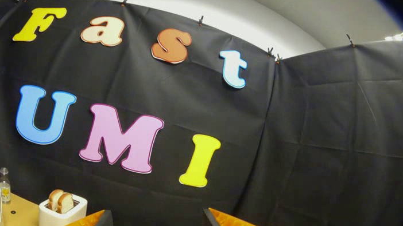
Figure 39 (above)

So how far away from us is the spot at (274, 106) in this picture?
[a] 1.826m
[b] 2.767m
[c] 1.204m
[c] 1.204m
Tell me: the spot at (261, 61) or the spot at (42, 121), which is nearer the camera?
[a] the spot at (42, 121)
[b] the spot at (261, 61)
[a] the spot at (42, 121)
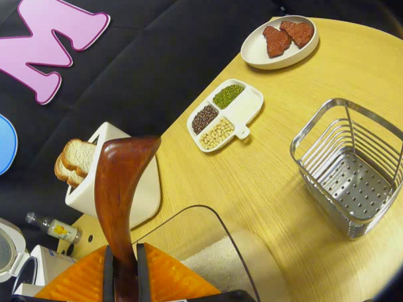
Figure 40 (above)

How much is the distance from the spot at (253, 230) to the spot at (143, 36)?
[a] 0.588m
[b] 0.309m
[a] 0.588m
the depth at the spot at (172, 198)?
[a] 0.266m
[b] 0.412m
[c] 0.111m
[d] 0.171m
[b] 0.412m
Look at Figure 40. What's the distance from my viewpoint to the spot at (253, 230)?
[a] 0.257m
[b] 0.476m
[a] 0.257m
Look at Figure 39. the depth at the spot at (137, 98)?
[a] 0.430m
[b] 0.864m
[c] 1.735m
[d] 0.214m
[b] 0.864m
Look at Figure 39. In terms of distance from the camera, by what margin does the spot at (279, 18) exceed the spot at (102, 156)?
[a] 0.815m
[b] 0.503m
[a] 0.815m
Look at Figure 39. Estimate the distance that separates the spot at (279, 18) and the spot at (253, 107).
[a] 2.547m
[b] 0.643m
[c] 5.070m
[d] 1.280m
[d] 1.280m
